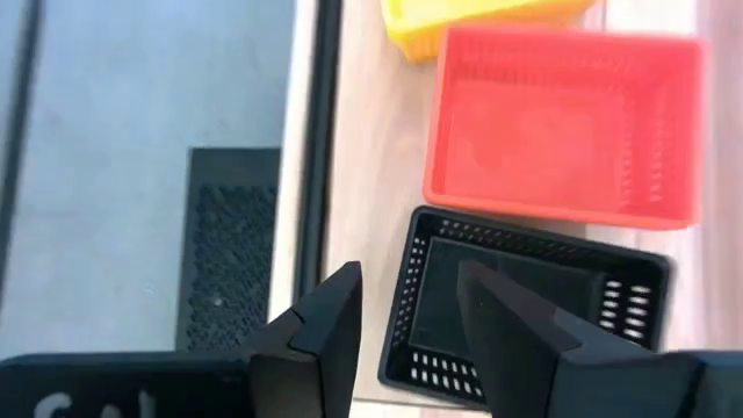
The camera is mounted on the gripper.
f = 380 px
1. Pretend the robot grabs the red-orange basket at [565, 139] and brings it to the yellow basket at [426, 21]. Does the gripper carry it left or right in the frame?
Left
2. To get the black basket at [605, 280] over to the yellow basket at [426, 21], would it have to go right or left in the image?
Left
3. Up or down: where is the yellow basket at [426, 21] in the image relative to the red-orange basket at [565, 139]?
Up
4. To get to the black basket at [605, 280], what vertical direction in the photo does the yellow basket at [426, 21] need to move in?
Down
